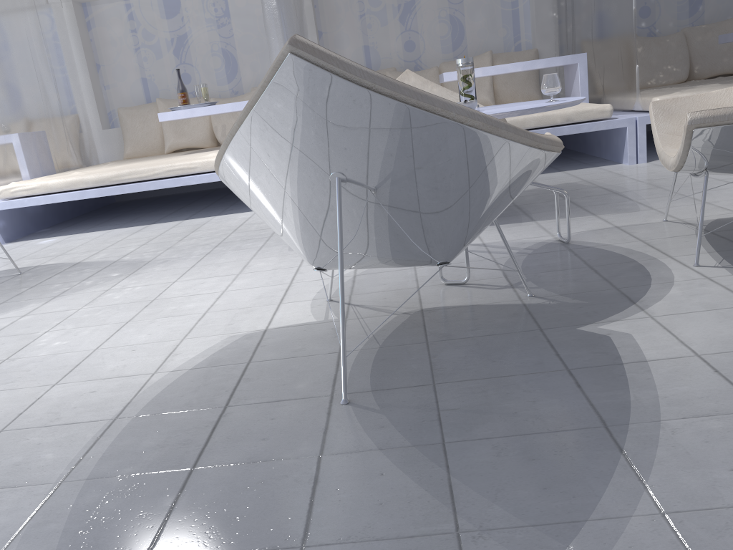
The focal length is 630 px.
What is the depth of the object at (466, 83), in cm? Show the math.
Edge pixels: (465, 57), (469, 107)
Actual size ≈ 17.9 cm
Apparent size = √((469 - 465)² + (107 - 57)²) = 50 px
Distance = focal length × actual size / apparent size = 630 × 17.9 / 50 = 225.5 cm
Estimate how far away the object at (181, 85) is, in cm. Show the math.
Edge pixels: (178, 68), (185, 105)
Actual size ≈ 30.0 cm
Apparent size = √((185 - 178)² + (105 - 68)²) = 38 px
Distance = focal length × actual size / apparent size = 630 × 30.0 / 38 = 497.4 cm
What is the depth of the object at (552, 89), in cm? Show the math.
Edge pixels: (551, 73), (551, 101)
Actual size ≈ 9.6 cm
Apparent size = 101 - 73 = 28 px
Distance = focal length × actual size / apparent size = 630 × 9.6 / 28 = 216.0 cm
